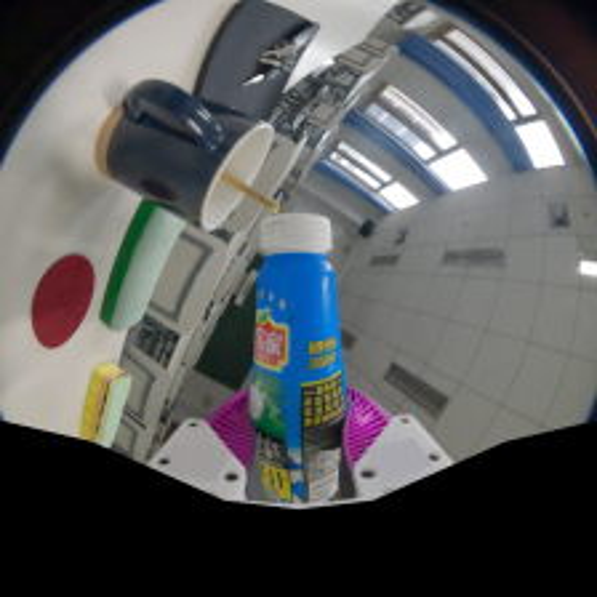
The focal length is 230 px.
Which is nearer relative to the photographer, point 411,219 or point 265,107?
point 265,107

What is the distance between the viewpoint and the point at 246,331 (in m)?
5.876

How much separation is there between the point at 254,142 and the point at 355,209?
6.265 metres

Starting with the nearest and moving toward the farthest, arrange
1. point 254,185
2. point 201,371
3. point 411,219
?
point 254,185
point 411,219
point 201,371

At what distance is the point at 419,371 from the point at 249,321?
443.8cm

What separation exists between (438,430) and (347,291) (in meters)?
4.098

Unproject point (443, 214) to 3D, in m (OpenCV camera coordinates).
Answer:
(2.478, -1.418, 3.236)

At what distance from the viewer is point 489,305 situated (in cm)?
176.9

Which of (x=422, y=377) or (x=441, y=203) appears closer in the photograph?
(x=422, y=377)

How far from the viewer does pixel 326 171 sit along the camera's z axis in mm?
5073

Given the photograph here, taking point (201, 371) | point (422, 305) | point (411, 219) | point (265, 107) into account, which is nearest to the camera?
point (265, 107)

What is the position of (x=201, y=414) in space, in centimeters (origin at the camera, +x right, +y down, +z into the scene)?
(-298.0, 357.4, 603.7)

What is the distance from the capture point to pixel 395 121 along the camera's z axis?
282.4cm

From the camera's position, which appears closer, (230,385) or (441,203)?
(441,203)

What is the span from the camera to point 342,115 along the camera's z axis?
6.488 ft

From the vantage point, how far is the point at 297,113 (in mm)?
1850

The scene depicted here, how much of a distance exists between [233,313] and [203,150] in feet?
19.319

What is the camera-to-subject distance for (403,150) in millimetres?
3152

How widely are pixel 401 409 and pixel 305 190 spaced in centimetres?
527.3

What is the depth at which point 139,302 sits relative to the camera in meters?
0.238

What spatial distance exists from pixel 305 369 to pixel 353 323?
177.21 inches

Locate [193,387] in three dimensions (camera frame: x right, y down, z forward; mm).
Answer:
(-3056, 2615, 5913)

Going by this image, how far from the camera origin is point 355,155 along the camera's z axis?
431.3 cm
